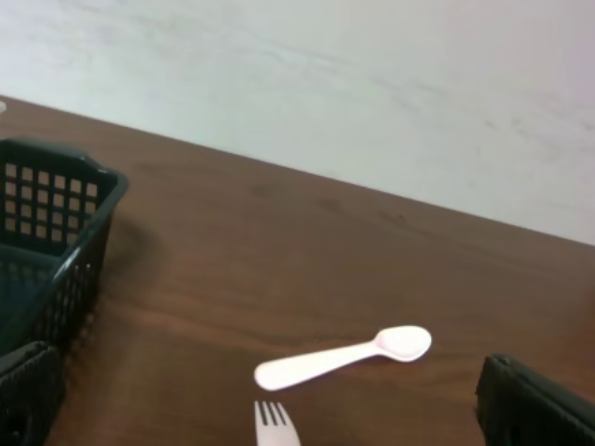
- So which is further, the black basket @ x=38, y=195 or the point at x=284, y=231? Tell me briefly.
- The point at x=284, y=231 is deeper.
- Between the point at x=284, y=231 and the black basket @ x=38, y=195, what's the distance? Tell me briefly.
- 24.1 cm or so.
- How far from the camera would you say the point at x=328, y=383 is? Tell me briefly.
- Depth: 31.5 cm.
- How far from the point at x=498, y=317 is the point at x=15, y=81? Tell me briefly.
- About 63.9 cm apart.
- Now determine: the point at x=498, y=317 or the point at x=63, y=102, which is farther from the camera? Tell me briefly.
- The point at x=63, y=102, it's more distant.
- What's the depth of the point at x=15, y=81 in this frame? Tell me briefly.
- It's roughly 55.0 cm from the lens.
